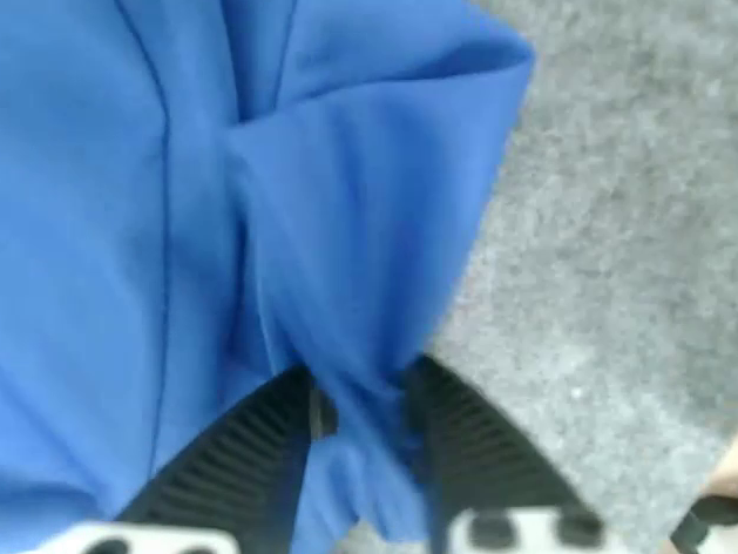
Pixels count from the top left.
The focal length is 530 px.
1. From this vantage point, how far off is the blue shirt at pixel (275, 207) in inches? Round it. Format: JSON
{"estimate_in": 4}
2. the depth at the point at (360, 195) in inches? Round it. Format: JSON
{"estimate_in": 4}
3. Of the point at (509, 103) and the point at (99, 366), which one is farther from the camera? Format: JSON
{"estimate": "point at (99, 366)"}
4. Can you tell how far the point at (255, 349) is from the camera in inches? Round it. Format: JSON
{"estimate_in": 5}
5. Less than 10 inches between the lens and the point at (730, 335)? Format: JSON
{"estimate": true}
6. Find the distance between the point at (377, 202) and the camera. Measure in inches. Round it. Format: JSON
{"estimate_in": 4}
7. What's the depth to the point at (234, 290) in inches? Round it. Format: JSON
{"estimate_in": 5}
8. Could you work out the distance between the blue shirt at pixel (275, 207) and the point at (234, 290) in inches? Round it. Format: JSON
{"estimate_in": 1}
